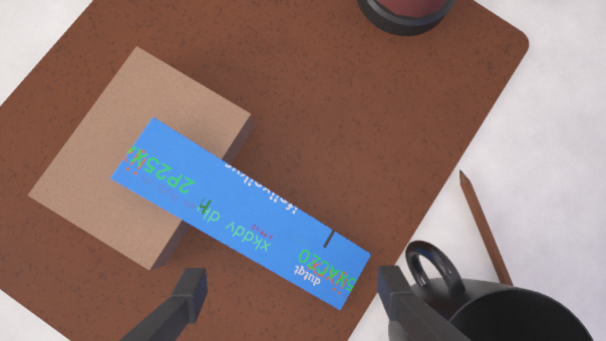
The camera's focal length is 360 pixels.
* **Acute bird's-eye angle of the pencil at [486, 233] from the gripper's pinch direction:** 71°
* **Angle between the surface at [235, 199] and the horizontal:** 14°
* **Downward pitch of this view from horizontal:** 79°
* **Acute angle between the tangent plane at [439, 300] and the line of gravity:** 1°
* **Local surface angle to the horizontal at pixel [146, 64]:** 0°
